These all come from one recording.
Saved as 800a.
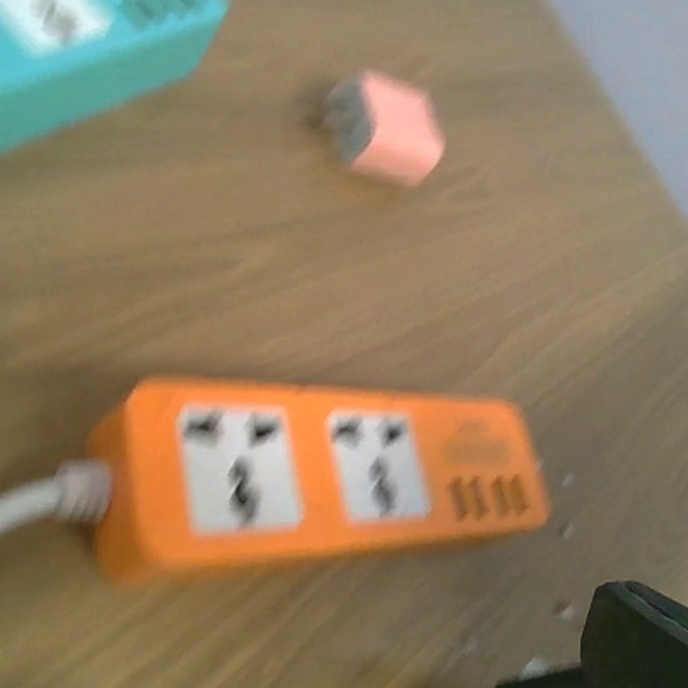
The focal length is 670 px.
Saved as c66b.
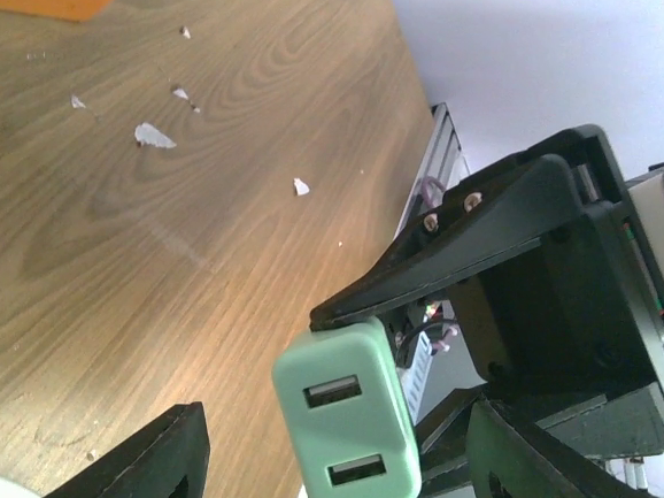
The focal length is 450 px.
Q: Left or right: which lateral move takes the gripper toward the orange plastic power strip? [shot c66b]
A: Left
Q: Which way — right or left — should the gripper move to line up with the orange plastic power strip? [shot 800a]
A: Left
